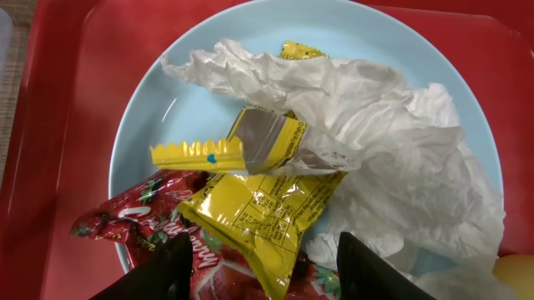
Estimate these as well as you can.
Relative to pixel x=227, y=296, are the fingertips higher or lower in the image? higher
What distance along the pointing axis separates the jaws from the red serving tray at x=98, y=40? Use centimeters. 8.9
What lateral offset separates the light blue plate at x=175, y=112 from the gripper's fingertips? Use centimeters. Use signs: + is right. -4.7
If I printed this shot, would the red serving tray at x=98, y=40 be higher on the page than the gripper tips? yes
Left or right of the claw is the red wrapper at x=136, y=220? left
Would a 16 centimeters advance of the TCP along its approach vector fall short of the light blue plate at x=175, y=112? no
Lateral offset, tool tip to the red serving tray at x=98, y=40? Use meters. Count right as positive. -0.093
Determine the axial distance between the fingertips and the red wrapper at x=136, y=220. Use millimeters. 11
